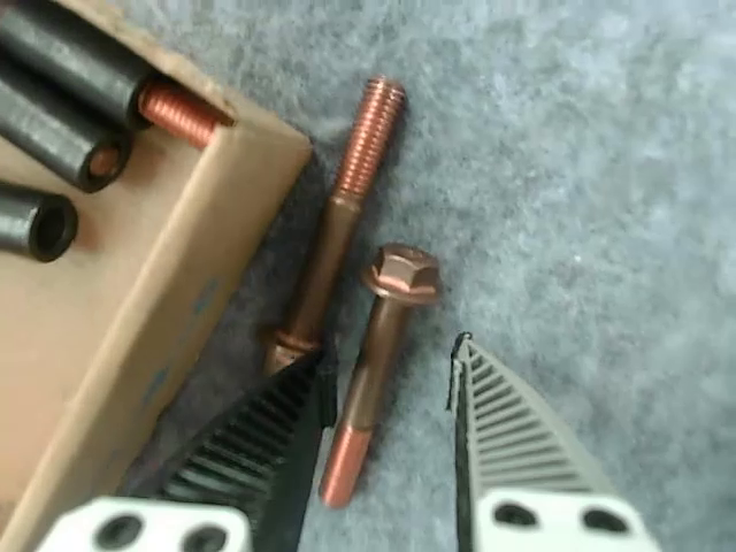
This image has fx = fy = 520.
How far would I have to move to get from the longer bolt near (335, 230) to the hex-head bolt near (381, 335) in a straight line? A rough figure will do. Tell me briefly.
28 mm

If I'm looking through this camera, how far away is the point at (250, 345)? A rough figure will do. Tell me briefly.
Estimated at 141 mm.

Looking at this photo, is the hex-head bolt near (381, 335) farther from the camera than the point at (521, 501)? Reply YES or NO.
YES.

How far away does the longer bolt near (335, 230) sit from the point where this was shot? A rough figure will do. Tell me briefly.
124 mm, roughly.

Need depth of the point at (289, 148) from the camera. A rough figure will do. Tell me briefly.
Maybe 106 mm.

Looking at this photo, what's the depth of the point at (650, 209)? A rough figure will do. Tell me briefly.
Looks like 121 mm.

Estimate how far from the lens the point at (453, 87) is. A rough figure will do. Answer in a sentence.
The point at (453, 87) sits about 121 mm away.

